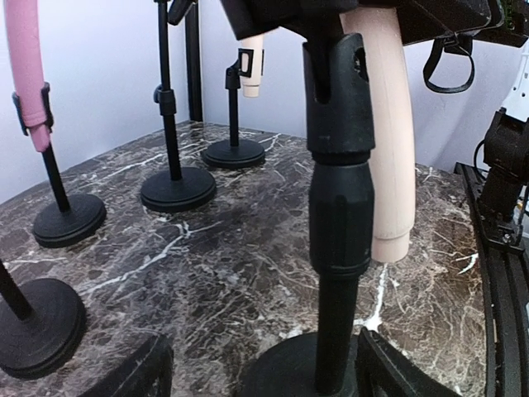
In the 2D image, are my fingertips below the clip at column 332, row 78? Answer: Yes.
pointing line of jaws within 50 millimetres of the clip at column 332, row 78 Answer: No.
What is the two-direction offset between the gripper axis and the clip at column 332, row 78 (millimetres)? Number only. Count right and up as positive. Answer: [19, 88]
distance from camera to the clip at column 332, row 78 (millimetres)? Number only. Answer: 74
